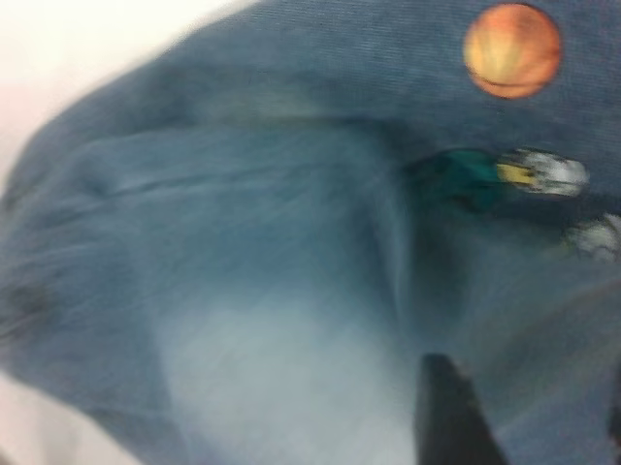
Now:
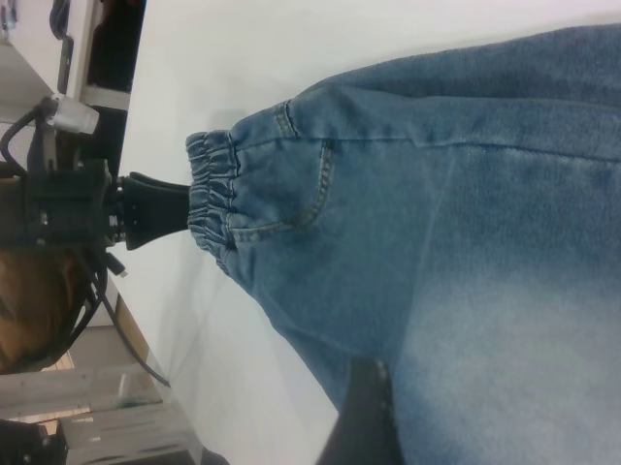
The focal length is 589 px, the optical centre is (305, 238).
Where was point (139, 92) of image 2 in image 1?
out of view
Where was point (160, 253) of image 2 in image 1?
out of view
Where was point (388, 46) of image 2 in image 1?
[87, 84]
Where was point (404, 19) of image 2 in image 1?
[90, 54]
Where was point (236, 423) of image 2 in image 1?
out of view
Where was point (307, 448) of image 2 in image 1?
out of view
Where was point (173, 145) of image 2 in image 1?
out of view
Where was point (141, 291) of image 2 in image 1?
out of view
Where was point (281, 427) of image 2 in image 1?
out of view
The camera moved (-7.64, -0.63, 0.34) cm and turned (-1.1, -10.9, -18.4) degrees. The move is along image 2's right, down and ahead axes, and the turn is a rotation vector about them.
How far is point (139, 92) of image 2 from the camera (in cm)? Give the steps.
In image 1: out of view, so can't triangulate
Depth ~ 71.8 cm
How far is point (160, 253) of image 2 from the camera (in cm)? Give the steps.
In image 1: out of view, so can't triangulate
Depth ~ 65.9 cm
